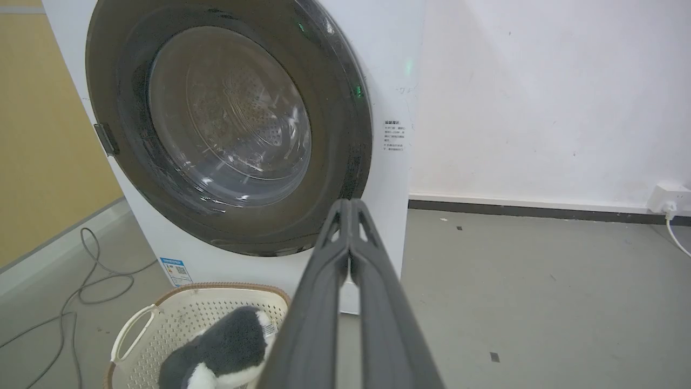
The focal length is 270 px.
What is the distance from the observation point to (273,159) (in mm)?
507

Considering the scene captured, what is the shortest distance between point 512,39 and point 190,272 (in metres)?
1.052

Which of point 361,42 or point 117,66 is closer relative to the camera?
point 361,42

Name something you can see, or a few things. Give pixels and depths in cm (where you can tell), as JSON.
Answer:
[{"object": "wall socket", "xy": [670, 196]}, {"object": "white washing machine", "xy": [386, 80], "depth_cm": 35.7}, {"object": "cream perforated basket", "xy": [135, 329]}]

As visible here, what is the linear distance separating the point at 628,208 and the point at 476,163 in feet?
1.846

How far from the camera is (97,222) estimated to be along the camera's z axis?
1.022 m

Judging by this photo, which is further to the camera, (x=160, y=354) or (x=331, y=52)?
(x=160, y=354)

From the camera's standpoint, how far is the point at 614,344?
552mm

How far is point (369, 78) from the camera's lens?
1.183 ft

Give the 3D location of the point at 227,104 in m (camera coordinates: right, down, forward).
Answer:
(-0.206, -0.157, 0.465)

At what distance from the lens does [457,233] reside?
3.020 feet

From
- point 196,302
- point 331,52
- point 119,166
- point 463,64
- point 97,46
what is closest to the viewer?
point 331,52

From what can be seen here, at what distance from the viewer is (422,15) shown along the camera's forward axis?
1.026ft

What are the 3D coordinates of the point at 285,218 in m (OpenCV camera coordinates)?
(-0.106, 0.046, 0.486)

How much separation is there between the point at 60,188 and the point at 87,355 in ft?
2.039

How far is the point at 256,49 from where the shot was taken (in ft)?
1.263

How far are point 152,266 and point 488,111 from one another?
1.179 m

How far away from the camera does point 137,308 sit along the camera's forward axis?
2.322 ft
